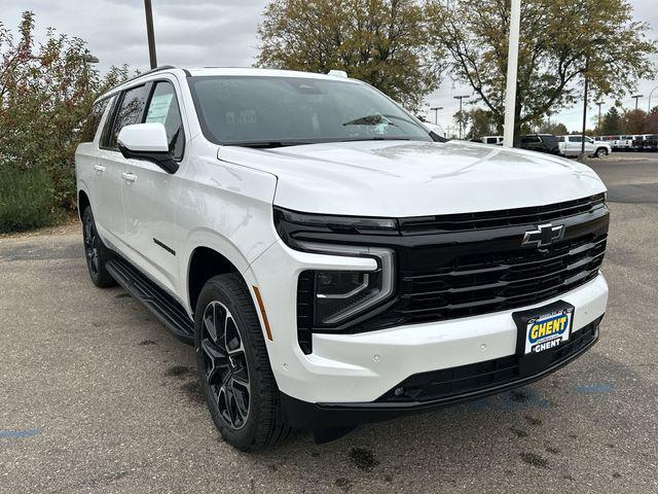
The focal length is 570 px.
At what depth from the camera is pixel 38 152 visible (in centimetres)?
1049

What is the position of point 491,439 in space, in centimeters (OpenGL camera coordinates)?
(82, -97, -287)

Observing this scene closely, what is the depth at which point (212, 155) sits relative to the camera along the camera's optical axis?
113 inches

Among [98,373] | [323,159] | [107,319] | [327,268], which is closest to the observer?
[327,268]

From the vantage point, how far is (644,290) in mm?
5453

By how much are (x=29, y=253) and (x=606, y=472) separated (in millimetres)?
7404

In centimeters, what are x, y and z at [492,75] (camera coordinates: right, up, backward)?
(817, 852, -2847)

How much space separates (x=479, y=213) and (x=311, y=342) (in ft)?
2.66

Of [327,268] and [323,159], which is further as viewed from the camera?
[323,159]

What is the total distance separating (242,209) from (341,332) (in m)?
0.70

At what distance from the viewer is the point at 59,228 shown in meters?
9.72

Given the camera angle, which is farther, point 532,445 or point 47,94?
point 47,94

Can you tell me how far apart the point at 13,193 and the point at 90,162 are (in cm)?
521

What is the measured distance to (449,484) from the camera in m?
2.50

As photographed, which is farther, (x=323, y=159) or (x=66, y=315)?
(x=66, y=315)

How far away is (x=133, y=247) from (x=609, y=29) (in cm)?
2831

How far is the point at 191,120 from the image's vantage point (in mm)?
3174

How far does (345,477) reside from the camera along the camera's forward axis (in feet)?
8.41

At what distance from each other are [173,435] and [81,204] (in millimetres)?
3781

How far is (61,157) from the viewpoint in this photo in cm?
1063

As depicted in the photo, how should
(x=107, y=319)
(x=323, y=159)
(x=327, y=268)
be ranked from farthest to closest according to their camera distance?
(x=107, y=319), (x=323, y=159), (x=327, y=268)

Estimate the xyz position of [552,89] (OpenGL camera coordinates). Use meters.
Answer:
(11.51, 8.13, -29.44)

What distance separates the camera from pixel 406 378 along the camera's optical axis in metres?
2.15
